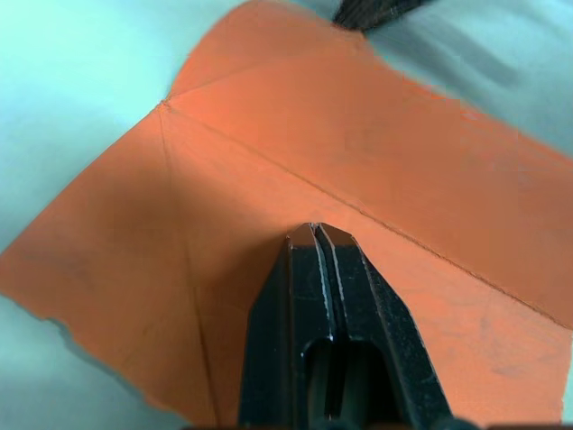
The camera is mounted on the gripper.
### Can you tell how much farther the camera is from pixel [475, 111] than from pixel [503, 355]?
roughly 4.3cm

### Could you work out the distance between pixel [475, 111] and pixel [268, 231]?
roughly 9.9cm

### Pixel [64, 384] is how far from the camera?
roughly 7.8cm

### What's the range from the camera to pixel [96, 305]?
roughly 8.3cm

### depth of pixel [76, 199]
roughly 9.3cm

### Could you check if pixel [268, 231] is closer to the camera than 4.9cm?
no

### What's the distance from my viewpoint to pixel [140, 72]?
roughly 12.0cm

### Not the pixel distance, the real one: how far is pixel [76, 199] from pixel [96, 305]?
roughly 2.9cm

